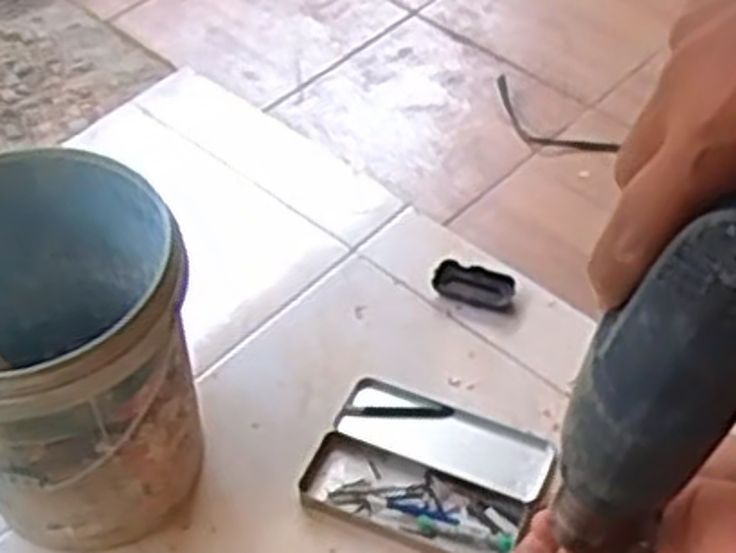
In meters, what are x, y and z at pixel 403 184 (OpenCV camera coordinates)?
(0.055, -0.140, 1.713)

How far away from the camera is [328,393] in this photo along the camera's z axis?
1.412m

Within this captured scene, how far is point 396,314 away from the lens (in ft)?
4.900

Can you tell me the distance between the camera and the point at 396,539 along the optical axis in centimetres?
128.1

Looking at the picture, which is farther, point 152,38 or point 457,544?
point 152,38

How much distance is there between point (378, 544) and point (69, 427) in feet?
1.260

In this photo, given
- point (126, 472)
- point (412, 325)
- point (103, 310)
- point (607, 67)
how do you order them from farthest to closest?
point (607, 67) → point (412, 325) → point (103, 310) → point (126, 472)

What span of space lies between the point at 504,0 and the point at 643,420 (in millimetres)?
1727

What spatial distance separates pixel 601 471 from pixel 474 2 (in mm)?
1708

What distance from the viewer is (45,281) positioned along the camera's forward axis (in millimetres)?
1296

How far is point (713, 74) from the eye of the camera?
340 millimetres

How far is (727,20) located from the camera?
0.350 metres

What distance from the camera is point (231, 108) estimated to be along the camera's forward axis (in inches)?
71.51

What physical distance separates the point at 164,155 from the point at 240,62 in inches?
11.87

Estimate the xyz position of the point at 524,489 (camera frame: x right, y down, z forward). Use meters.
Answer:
(0.183, 0.249, 1.313)

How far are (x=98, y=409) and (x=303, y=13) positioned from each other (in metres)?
1.109

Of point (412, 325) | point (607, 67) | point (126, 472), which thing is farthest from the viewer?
point (607, 67)

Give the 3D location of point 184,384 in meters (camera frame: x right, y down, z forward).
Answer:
(-0.196, 0.116, 1.205)

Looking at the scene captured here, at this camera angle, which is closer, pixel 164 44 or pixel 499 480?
pixel 499 480

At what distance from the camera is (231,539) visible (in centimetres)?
129.1

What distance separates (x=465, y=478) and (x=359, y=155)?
2.046 feet

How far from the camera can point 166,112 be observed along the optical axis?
1.779 meters
